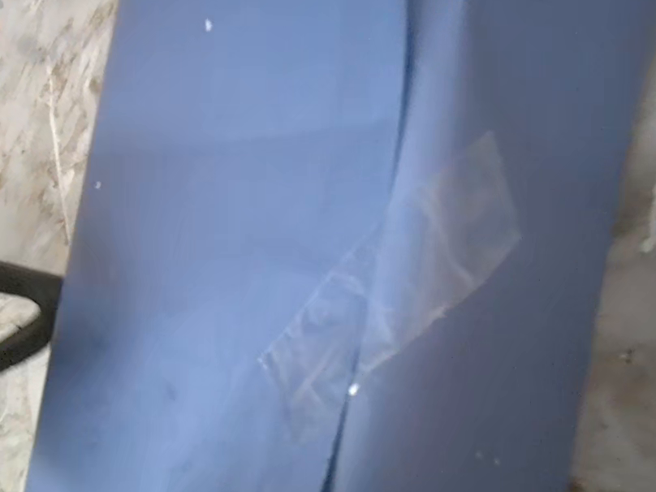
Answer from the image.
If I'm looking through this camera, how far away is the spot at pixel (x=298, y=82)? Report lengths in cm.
Approximately 10.3 centimetres

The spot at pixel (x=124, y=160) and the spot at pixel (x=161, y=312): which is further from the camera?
The spot at pixel (x=124, y=160)

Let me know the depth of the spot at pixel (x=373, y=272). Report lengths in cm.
Approximately 8.4 centimetres

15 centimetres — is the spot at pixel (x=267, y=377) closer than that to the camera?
Yep

